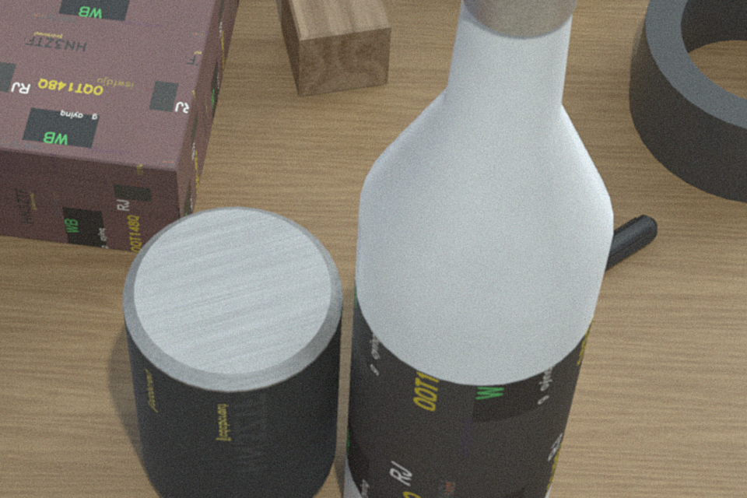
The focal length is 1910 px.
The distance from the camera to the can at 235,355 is 626 millimetres.
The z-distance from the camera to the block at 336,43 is 804 millimetres.
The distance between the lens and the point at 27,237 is 780 millimetres.
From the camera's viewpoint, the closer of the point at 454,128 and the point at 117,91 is the point at 454,128.
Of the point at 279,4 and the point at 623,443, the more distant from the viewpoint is the point at 279,4.
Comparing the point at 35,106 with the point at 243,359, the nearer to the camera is the point at 243,359.
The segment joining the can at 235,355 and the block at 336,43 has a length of 218 millimetres.
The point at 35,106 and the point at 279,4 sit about 156 millimetres from each other.
